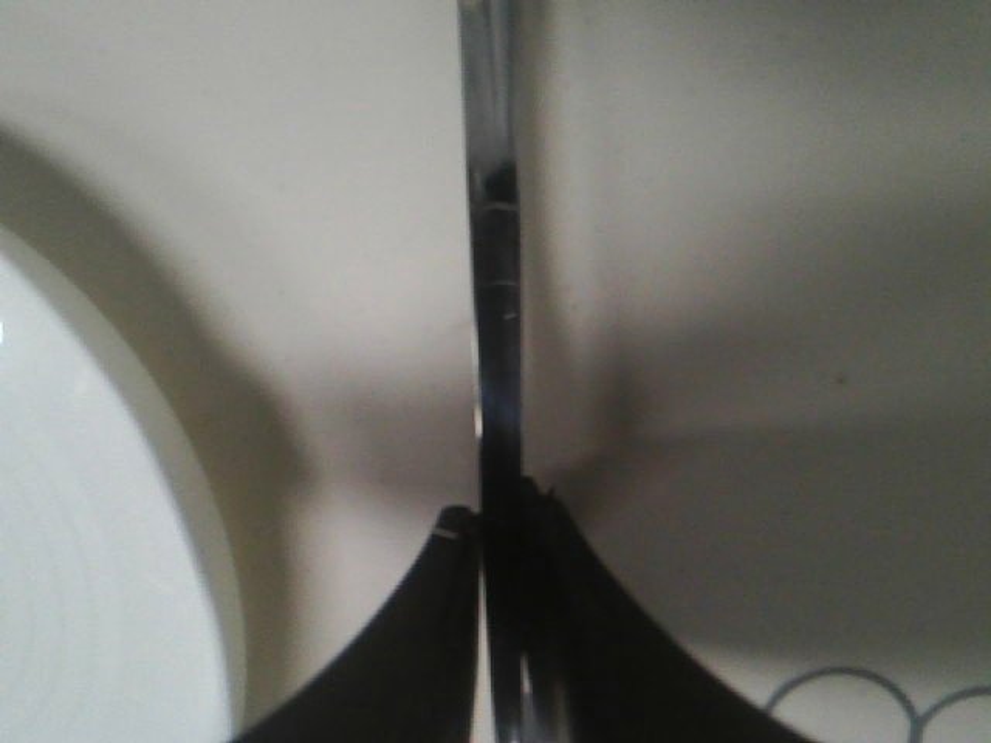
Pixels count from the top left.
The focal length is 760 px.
Q: how far to strafe and how far to raise or lower to aim at the round white plate at pixel (115,649)
[metres]
A: 0.077 metres to the left, then 0.037 metres down
